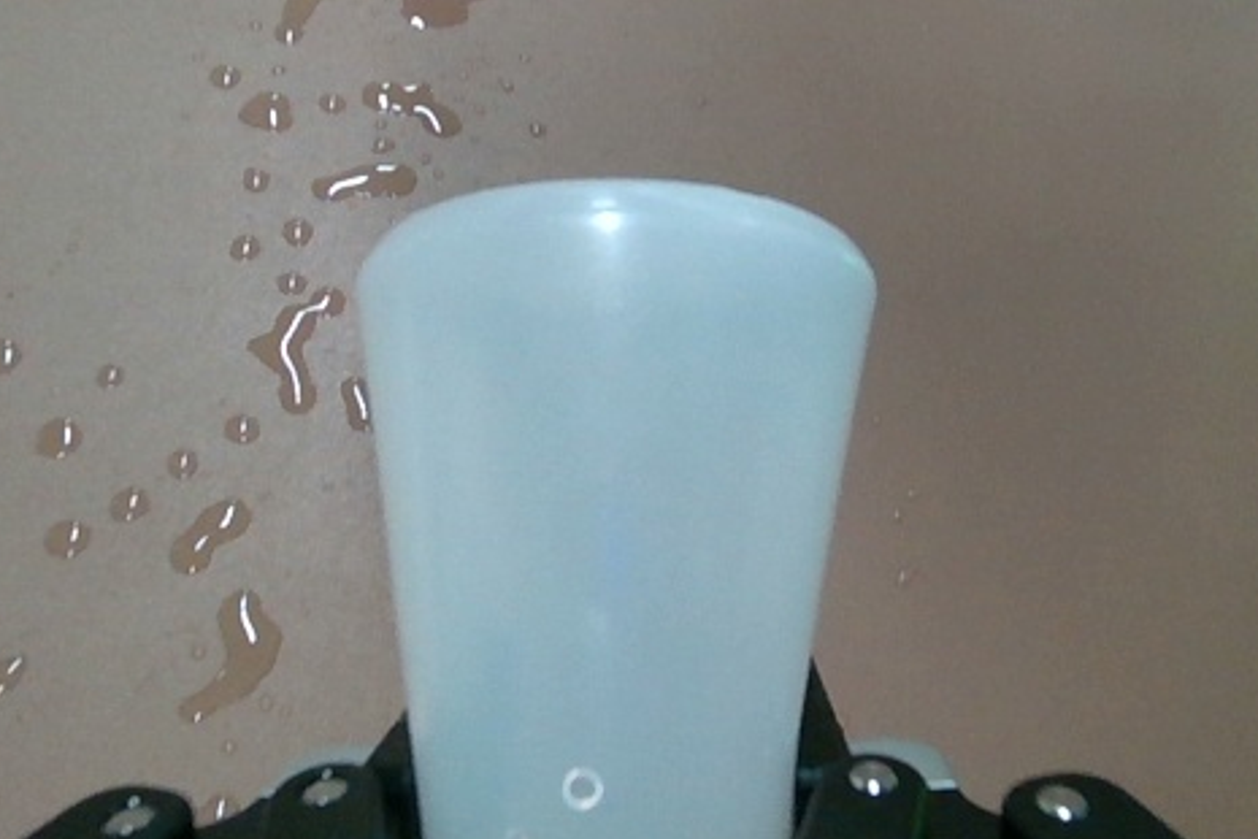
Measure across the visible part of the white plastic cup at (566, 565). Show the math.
Physical size ≈ 5.2 cm
Opposite edges: (393, 565), (823, 565)
Size in the image = 823 − 393 = 430 px
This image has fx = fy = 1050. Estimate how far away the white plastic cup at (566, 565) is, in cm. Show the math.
Distance = focal length × physical size ÷ size in the image = 1050 × 5.2 ÷ 430 = 12.7 cm
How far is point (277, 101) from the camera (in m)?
0.35
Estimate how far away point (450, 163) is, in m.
0.35
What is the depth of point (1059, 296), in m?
0.38
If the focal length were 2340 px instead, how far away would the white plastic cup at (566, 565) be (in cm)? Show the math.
Distance = focal length × physical size ÷ size in the image = 2340 × 5.2 ÷ 430 = 28.3 cm
